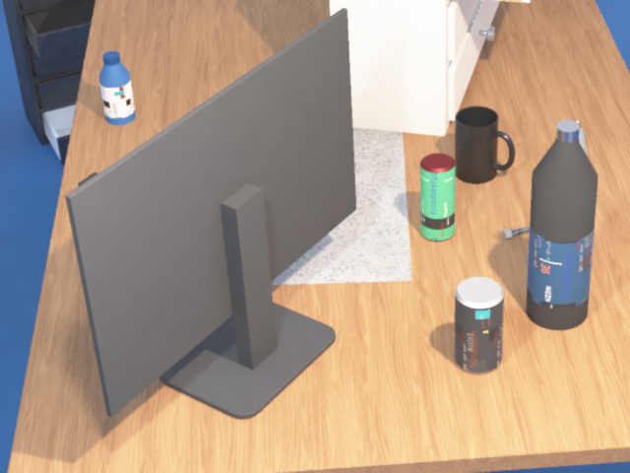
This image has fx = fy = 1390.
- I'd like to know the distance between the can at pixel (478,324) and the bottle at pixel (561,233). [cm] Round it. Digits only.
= 17
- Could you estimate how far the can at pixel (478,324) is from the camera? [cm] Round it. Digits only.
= 184
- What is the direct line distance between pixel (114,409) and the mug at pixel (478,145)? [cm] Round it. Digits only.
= 81
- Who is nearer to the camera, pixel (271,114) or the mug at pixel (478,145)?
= pixel (271,114)
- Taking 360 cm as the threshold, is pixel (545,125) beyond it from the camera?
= no
